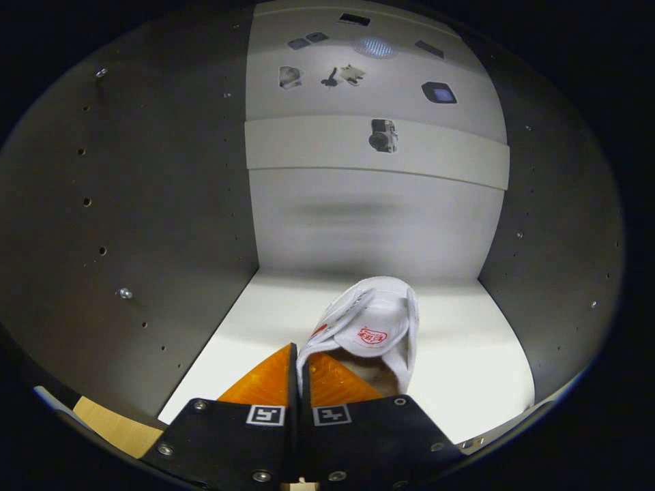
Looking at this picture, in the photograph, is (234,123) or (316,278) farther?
(316,278)

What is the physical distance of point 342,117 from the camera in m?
0.211

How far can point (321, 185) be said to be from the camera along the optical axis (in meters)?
0.248

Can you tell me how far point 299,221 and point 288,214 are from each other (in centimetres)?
1.7

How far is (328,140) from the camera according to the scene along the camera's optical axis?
22.4 cm

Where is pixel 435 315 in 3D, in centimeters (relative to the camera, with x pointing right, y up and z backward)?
(12.7, -8.9, -22.5)

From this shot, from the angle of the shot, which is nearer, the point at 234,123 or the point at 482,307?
the point at 234,123

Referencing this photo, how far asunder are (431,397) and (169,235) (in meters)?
0.255

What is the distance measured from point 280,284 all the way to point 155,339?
7.01 inches

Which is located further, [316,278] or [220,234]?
[316,278]

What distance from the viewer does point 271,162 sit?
239mm

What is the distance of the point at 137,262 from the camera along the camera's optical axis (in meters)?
0.101

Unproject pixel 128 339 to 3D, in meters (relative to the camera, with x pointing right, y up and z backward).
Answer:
(-0.121, -0.067, -0.084)

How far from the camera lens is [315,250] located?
28.7cm

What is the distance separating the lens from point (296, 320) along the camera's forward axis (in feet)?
0.713

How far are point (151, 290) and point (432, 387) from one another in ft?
0.779

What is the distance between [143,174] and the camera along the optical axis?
3.87 inches
